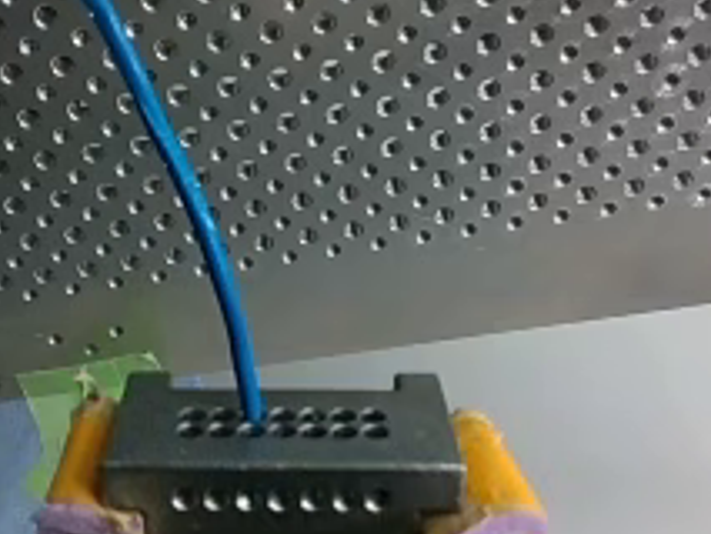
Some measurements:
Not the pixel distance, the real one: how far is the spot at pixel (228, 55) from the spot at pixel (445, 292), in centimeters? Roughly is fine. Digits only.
15
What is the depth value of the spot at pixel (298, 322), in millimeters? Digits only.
459
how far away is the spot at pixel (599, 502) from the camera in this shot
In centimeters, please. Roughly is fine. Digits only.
70
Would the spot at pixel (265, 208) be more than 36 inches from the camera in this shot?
Nope.
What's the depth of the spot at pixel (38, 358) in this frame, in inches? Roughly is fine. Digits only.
18
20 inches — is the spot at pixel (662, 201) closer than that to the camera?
Yep.
